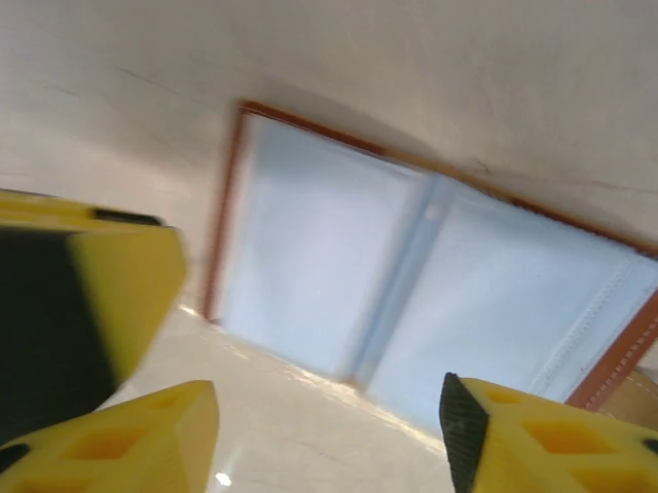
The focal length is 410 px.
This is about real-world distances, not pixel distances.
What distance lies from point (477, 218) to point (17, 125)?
227 mm

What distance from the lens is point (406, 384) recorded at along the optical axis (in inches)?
6.80

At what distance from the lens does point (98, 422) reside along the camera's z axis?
0.07 meters

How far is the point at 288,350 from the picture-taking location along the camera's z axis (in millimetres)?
190

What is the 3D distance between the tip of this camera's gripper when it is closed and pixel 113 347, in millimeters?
49

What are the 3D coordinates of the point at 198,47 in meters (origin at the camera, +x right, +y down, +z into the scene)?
(-0.048, -0.076, 0.153)

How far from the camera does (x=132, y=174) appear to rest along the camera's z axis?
18.9 centimetres

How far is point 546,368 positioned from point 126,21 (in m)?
0.21

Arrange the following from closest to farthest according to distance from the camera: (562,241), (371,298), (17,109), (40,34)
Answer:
(562,241), (371,298), (40,34), (17,109)

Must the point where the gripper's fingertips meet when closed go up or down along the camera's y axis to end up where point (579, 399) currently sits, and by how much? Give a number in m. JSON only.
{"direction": "down", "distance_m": 0.020}

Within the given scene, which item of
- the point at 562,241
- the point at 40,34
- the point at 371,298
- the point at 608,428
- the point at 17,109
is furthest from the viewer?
the point at 17,109

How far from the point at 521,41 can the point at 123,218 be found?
0.425 feet

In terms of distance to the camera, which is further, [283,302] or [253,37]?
[283,302]

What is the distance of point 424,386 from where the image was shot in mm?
170

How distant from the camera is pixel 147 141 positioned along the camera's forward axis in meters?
0.18

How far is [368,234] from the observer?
0.15m

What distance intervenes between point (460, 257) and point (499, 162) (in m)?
0.03

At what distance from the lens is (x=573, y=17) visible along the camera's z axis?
0.11 meters

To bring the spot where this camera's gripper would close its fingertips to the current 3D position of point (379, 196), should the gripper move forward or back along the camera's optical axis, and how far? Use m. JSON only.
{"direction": "forward", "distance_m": 0.046}

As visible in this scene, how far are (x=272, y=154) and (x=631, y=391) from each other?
6.02 inches

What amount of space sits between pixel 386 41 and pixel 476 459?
11.8 cm

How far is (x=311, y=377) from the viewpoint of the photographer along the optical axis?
193mm

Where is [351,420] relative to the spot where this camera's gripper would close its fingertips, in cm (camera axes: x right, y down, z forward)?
(1.1, 4.8, 10.1)

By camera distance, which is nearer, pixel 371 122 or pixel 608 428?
pixel 608 428

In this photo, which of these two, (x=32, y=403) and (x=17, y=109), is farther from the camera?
(x=17, y=109)

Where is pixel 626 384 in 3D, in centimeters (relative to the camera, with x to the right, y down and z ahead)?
(10.4, 4.7, 13.7)

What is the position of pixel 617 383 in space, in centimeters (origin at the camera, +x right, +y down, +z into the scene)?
(10.1, 4.7, 13.8)
